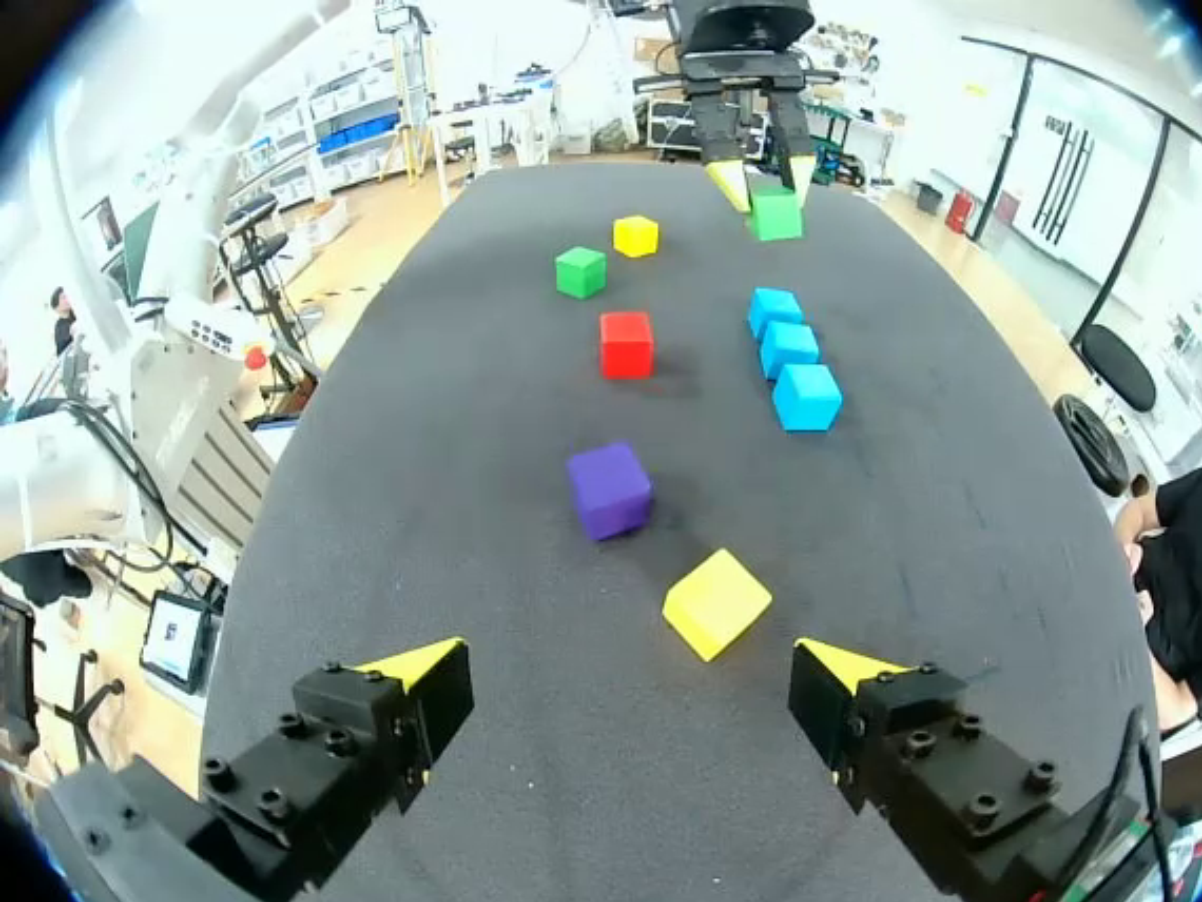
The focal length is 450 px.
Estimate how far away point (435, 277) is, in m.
0.35
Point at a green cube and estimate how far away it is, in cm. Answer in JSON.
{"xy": [578, 264], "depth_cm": 30.6}
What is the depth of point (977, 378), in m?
0.32
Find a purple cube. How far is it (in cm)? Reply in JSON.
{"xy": [612, 485], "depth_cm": 19.2}
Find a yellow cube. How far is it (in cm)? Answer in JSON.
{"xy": [720, 599], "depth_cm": 16.5}
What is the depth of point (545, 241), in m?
0.39
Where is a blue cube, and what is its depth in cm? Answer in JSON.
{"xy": [808, 399], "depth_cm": 23.7}
